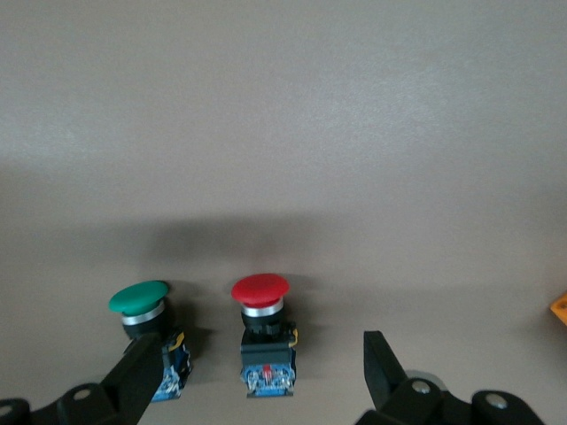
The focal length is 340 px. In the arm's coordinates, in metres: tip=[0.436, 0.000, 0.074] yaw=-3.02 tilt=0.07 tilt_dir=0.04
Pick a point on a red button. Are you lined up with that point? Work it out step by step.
Red button: at (264, 333)
Going straight down, the gripper lands at: (273, 298)
Error right in the picture: about -0.007 m
Error up in the picture: about -0.026 m
Picture right, in the arm's axes = (cos(yaw), sin(yaw)) = (cos(-3.02), sin(-3.02)) = (-0.993, -0.121)
Picture up, in the arm's axes = (-sin(yaw), cos(yaw)) = (0.121, -0.993)
Move = error right * picture right + error up * picture up = -0.007 * (-0.993, -0.121) + (-0.026) * (0.121, -0.993) = (0.004, 0.027) m
Target = tip + move = (0.436, 0.000) + (0.004, 0.027) = (0.440, 0.027) m
Distance to move = sqrt(0.004^2 + 0.027^2) = 0.027 m
Lined up (within 0.02 m)? 0.027 >= 0.02, so no
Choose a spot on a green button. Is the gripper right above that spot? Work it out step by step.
Green button: at (142, 314)
Going straight down, the gripper lands at: (273, 298)
Error right in the picture: about -0.089 m
Error up in the picture: about -0.014 m
Picture right, in the arm's axes = (cos(yaw), sin(yaw)) = (cos(-3.02), sin(-3.02)) = (-0.993, -0.121)
Picture up, in the arm's axes = (-sin(yaw), cos(yaw)) = (0.121, -0.993)
Move = error right * picture right + error up * picture up = -0.089 * (-0.993, -0.121) + (-0.014) * (0.121, -0.993) = (0.087, 0.025) m
Target = tip + move = (0.436, 0.000) + (0.087, 0.025) = (0.523, 0.025) m
Distance to move = sqrt(0.087^2 + 0.025^2) = 0.091 m
Lined up (within 0.02 m)? 0.091 >= 0.02, so no
